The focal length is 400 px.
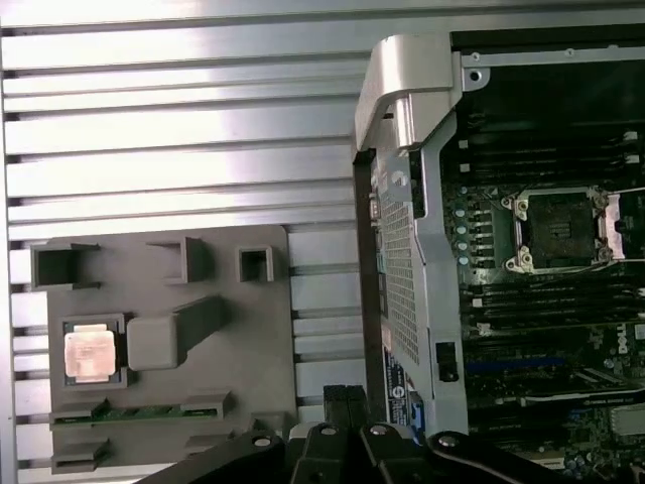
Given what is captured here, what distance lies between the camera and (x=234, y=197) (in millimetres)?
370

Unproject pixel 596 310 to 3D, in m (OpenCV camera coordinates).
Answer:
(0.242, 0.056, 0.348)

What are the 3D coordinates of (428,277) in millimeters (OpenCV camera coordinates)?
(54, 16, 200)

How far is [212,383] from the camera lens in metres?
0.358

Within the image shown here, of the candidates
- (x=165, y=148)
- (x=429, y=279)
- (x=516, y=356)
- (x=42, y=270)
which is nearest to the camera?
(x=429, y=279)

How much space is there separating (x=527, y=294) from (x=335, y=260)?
17.3 cm

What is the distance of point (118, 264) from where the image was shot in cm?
36.0

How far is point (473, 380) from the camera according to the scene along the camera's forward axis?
31.6 cm

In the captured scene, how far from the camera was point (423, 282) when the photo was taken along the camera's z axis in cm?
20.2

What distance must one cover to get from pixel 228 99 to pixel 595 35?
0.285 m

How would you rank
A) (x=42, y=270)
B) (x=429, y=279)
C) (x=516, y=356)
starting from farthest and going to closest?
(x=516, y=356) → (x=42, y=270) → (x=429, y=279)

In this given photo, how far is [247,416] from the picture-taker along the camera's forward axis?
358mm

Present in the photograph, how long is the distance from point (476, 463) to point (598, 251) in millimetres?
324

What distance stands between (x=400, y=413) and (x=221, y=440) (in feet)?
0.516

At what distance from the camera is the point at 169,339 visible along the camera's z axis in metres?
0.221

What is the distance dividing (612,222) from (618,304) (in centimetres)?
7.2

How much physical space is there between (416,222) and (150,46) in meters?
0.316

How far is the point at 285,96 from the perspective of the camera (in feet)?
1.226

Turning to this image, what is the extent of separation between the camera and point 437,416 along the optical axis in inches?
7.80

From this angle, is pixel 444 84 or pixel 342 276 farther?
pixel 342 276

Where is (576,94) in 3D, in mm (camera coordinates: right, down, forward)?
(173, -102, 266)

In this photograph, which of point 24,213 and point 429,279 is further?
point 24,213
